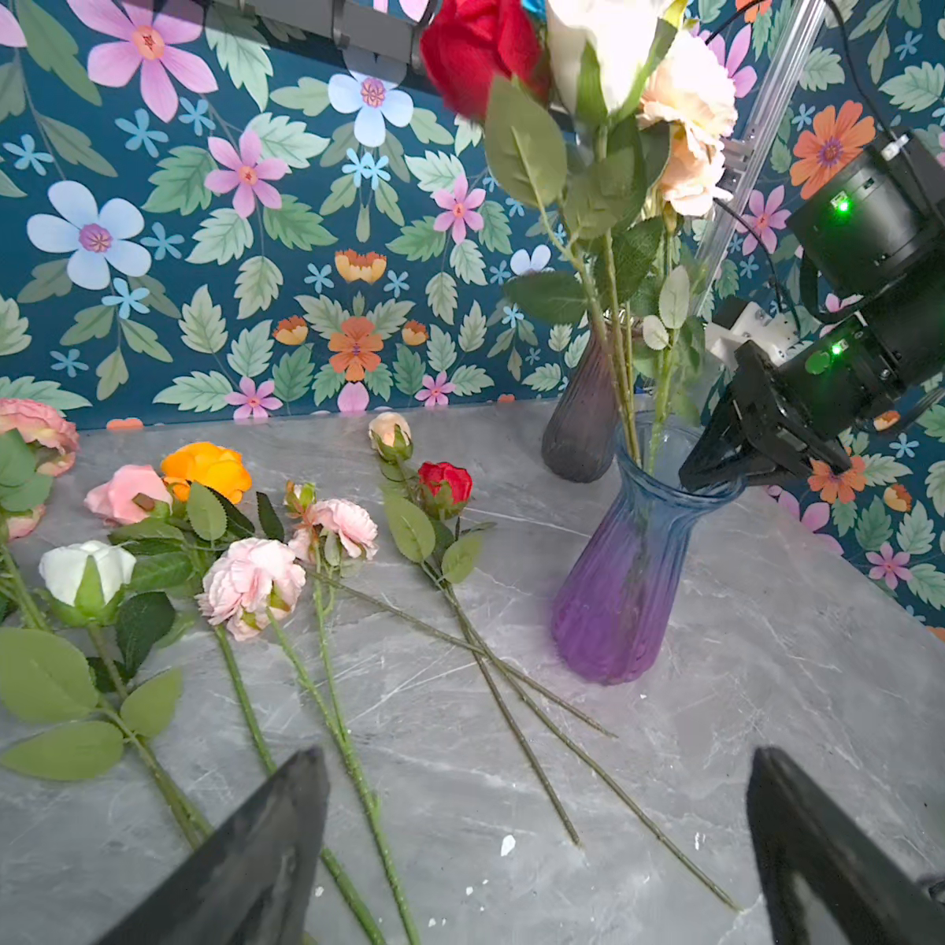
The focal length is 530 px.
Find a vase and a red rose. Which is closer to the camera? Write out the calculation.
Vase: pixel (612, 605), depth ~ 42.5 cm
Red rose: pixel (481, 41), depth ~ 25.5 cm
Compare the depths: 25.5 < 42.5
Closer to the camera: red rose
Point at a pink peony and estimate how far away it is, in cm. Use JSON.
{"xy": [135, 480], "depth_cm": 44.7}
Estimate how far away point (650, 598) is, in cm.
42.2
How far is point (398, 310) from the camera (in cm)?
70.2
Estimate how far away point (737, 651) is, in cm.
56.4
